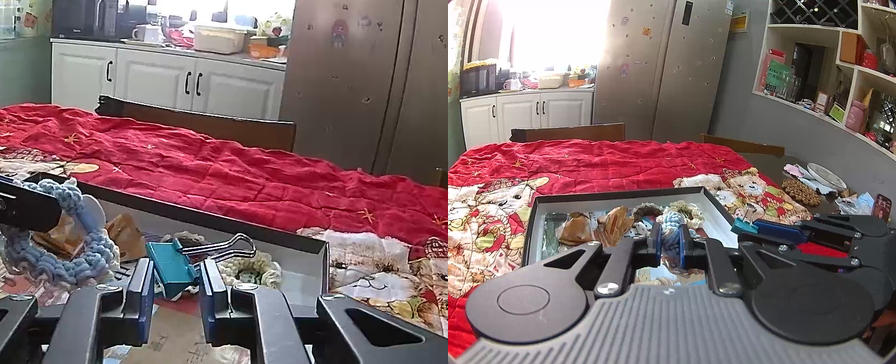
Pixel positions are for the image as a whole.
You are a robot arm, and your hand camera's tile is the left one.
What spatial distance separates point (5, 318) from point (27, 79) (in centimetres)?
239.3

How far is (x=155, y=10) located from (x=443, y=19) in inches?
61.81

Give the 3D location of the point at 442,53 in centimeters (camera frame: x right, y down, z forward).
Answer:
(78.9, -44.4, 121.6)

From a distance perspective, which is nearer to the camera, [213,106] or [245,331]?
[245,331]

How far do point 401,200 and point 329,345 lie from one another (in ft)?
1.779

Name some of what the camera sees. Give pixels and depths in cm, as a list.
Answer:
- teal binder clip [171, 266]: 14.4 cm

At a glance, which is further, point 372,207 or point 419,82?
point 419,82

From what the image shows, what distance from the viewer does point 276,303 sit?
0.092m

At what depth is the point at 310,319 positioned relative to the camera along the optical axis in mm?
88

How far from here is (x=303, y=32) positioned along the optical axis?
1.341 m

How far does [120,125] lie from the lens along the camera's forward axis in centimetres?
69.8

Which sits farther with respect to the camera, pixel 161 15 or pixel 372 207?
pixel 161 15

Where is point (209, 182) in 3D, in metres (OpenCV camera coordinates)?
(-0.020, 0.000, 0.540)

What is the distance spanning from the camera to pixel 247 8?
6.839 feet

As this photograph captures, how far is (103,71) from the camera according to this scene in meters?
2.002

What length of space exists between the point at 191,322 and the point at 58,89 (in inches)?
85.16

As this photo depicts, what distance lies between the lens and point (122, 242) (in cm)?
33.4

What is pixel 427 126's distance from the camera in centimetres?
131.4
